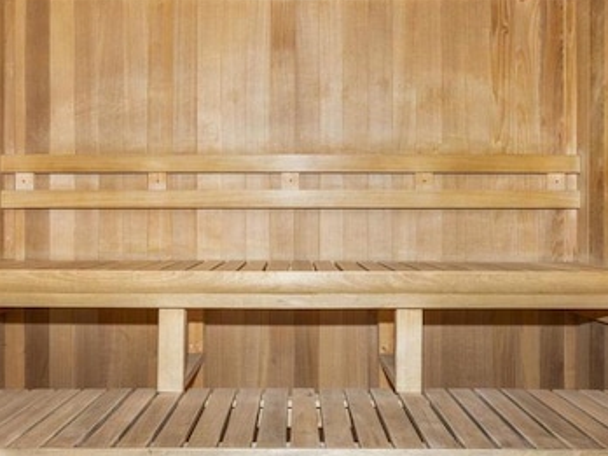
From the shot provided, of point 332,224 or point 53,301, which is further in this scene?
point 332,224

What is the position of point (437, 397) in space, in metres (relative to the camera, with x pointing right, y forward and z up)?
(0.49, 2.16, -0.62)

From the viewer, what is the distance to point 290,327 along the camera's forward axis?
8.97ft

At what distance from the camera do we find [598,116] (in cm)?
255

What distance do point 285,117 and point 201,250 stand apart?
71 centimetres

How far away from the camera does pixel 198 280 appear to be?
212 centimetres

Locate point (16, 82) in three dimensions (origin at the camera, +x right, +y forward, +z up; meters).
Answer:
(-1.30, 2.72, 0.65)

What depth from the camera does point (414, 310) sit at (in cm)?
216

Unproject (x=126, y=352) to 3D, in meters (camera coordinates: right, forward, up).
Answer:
(-0.82, 2.72, -0.57)

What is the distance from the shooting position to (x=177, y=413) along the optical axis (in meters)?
1.98

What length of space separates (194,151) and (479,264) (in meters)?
1.35

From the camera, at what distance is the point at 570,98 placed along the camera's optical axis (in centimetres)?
273

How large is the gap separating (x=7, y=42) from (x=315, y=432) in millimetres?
2185

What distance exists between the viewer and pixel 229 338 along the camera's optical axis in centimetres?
272

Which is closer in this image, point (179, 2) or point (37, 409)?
point (37, 409)

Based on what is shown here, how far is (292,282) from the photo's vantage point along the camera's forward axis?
2.14 metres

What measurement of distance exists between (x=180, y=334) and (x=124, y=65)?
1300 millimetres

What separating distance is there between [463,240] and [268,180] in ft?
3.06

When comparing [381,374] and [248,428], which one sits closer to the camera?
[248,428]

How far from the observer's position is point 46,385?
2.70m

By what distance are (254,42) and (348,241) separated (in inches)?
39.1
